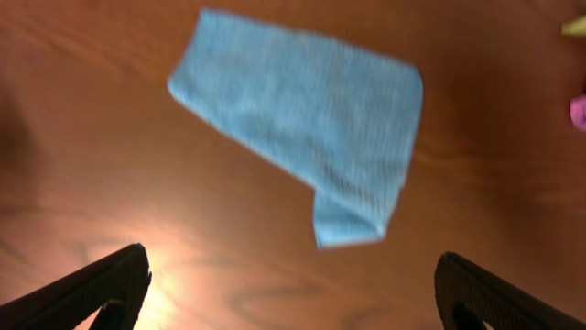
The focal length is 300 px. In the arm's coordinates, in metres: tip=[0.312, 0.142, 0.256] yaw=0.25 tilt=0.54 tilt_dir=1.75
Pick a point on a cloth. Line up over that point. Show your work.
Cloth: pixel (312, 99)
Going straight down, the gripper lands at: (281, 217)
Error right in the image ≈ 0.035 m
Error up in the image ≈ 0.139 m
Image right, in the arm's axes = (cos(yaw), sin(yaw)) = (cos(0.25), sin(0.25)) = (0.969, 0.247)
Image up, in the arm's axes = (-sin(yaw), cos(yaw)) = (-0.247, 0.969)
Move = error right × image right + error up × image up = 0.035 × (0.969, 0.247) + 0.139 × (-0.247, 0.969) = (0.000, 0.143) m
Goal = tip + move = (0.312, 0.142) + (0.000, 0.143) = (0.312, 0.285) m
Length of the move = √(0.000² + 0.143²) = 0.143 m
Lined up to begin with (within 0.02 m)? 0.143 ≥ 0.02, so no
